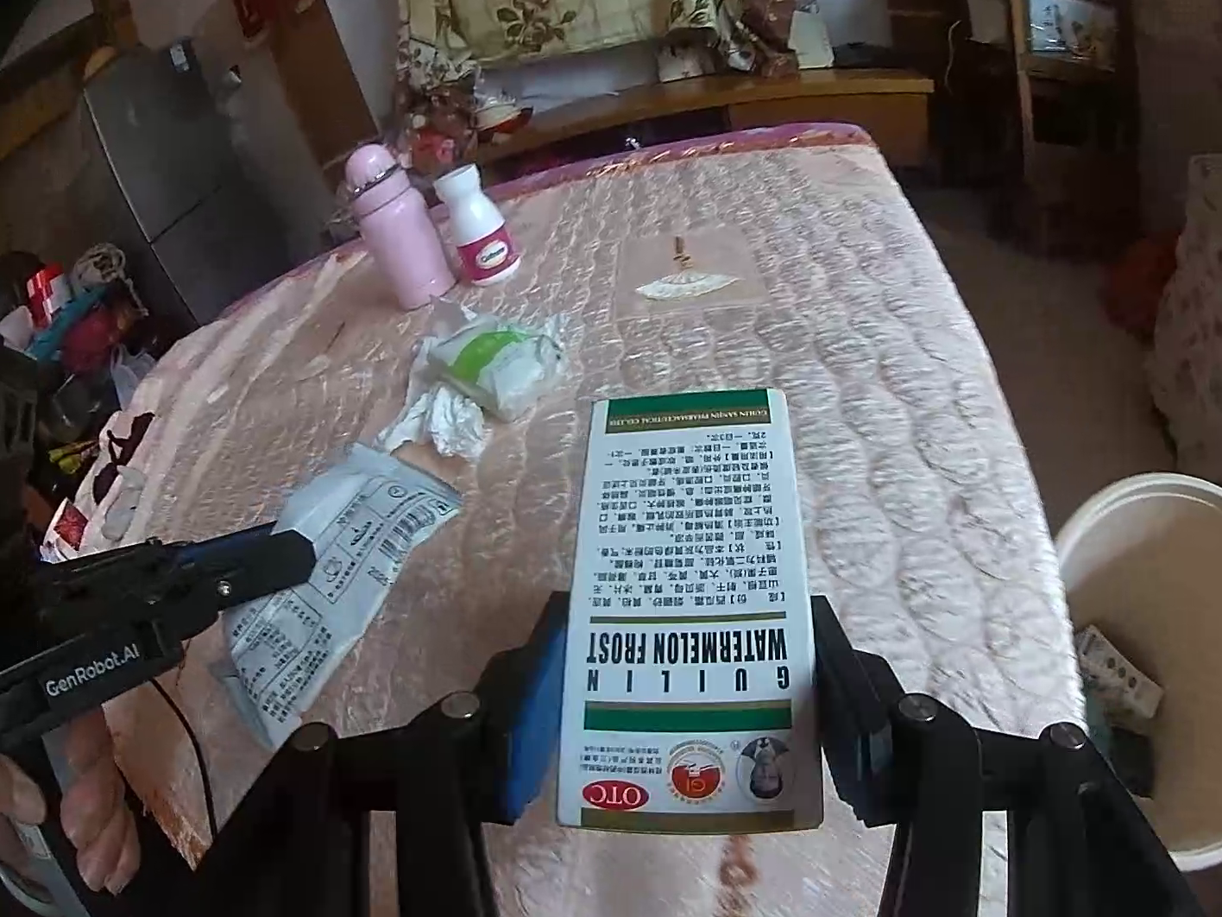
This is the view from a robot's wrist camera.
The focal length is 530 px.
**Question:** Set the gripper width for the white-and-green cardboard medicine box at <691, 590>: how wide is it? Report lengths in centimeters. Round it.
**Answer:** 5 cm wide.

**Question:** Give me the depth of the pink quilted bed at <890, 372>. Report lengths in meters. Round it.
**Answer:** Maybe 0.25 m.

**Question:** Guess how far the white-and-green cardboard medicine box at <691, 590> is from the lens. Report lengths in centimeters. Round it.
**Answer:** It's roughly 10 cm from the lens.

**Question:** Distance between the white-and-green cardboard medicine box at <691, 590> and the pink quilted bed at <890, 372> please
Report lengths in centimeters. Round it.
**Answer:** Roughly 20 cm in a straight line.

